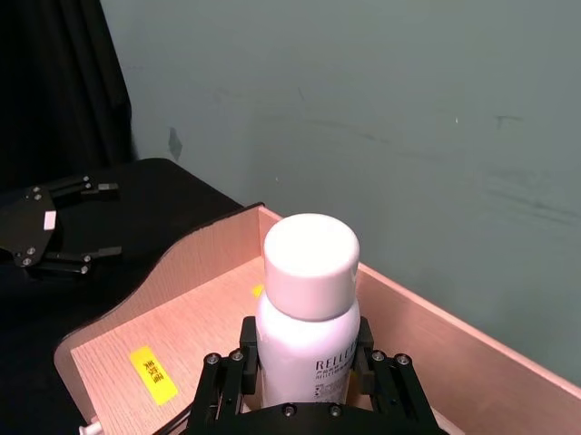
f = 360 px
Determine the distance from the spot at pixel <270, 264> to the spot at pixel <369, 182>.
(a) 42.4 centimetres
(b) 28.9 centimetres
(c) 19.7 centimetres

b

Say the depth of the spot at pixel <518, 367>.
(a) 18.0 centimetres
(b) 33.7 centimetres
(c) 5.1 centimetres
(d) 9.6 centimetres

a

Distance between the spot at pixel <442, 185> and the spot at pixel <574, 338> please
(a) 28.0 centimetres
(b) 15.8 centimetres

b

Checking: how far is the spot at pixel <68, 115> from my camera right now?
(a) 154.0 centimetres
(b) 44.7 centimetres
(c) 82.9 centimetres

c

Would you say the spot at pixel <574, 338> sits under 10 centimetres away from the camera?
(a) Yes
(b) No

b

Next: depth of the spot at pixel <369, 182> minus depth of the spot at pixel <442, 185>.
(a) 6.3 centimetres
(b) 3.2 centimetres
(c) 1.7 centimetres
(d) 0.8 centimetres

a

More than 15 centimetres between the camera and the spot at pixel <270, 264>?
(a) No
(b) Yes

a

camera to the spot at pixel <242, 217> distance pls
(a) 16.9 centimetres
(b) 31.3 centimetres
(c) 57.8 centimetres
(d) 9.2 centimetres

b

